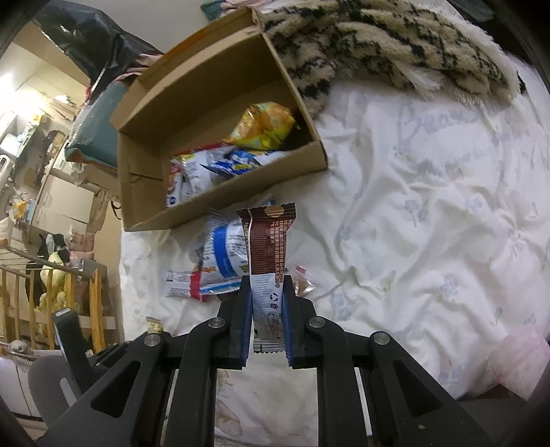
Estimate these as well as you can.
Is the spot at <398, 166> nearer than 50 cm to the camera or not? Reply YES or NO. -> YES
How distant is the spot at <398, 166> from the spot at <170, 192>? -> ~33.7 cm
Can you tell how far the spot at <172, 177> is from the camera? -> ~32.5 cm
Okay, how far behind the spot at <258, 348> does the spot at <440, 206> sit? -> ~4.7 cm
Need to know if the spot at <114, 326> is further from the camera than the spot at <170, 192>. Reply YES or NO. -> YES
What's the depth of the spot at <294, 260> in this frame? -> ~23.0 cm
